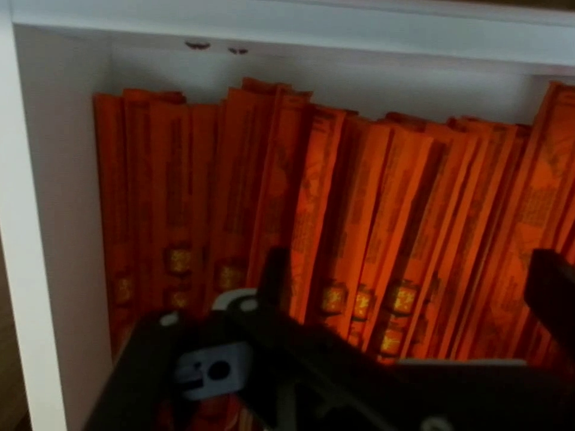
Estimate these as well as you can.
What depth does the camera see the spot at (61, 297) at in inches?
Answer:
roughly 6.9 inches
I want to know how far the spot at (238, 170) is from the camera. Answer in inches.
Answer:
roughly 9.0 inches
camera distance: the spot at (117, 123) less than the spot at (372, 20)?
Answer:
no
So is the spot at (92, 260) further from the camera than 20 inches, would you say?
Answer:
no
The spot at (445, 254) — depth in inches?
Answer:
roughly 9.3 inches
